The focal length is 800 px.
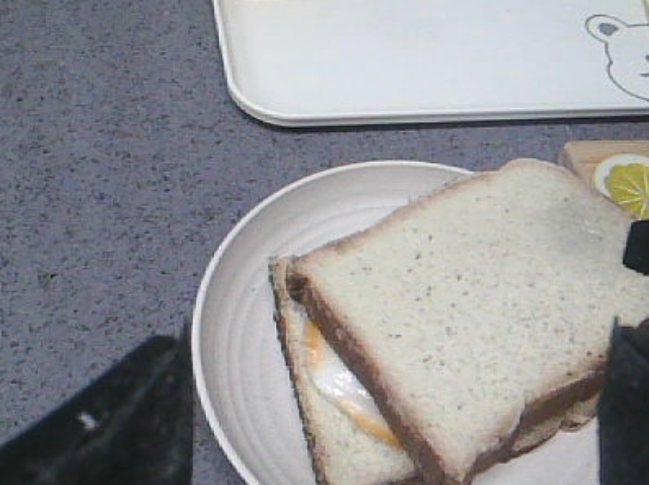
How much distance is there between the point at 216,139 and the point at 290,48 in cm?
8.9

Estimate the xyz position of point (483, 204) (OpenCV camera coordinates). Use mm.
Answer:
(70, -16, 348)

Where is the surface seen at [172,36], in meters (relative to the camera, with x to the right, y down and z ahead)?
(-0.088, -0.120, 0.470)

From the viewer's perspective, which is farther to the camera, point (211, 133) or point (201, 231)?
point (211, 133)

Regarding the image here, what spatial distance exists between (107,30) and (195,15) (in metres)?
0.05

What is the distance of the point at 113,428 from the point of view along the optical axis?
0.09 metres

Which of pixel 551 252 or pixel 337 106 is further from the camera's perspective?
pixel 337 106

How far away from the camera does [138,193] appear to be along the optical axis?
0.39 metres

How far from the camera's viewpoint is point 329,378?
31.3 cm

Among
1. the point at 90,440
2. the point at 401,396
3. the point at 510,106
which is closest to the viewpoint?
the point at 90,440

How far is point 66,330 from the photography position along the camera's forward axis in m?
0.34

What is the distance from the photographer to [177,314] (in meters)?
0.35

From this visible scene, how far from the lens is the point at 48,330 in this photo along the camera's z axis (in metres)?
0.34

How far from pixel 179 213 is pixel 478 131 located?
6.99 inches

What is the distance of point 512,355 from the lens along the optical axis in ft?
0.97

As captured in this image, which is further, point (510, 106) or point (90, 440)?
point (510, 106)

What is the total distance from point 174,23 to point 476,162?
197 mm

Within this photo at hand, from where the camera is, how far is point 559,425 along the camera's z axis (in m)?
0.33

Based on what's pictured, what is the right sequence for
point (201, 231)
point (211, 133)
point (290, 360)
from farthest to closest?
1. point (211, 133)
2. point (201, 231)
3. point (290, 360)

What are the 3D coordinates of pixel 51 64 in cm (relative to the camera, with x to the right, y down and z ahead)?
(-14.6, -9.6, 44.2)

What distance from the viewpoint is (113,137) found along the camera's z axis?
16.29 inches

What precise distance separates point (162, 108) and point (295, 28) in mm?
107

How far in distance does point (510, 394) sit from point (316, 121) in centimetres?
19.8
